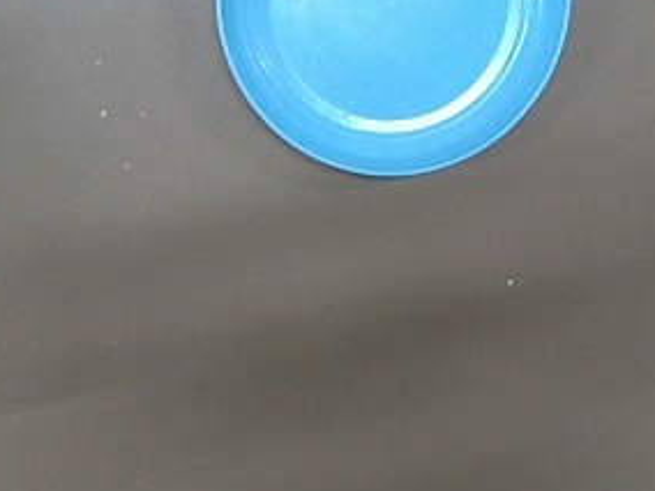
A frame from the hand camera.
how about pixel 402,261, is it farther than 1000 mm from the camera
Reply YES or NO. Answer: NO.
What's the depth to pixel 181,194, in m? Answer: It's roughly 0.538 m from the lens.
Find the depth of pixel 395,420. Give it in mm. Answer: About 584 mm from the camera.
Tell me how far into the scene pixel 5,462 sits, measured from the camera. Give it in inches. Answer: Pixel 5,462 sits about 22.6 in away.
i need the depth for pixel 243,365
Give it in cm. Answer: Approximately 56.8 cm.
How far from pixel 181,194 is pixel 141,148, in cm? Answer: Looks like 3.6 cm.
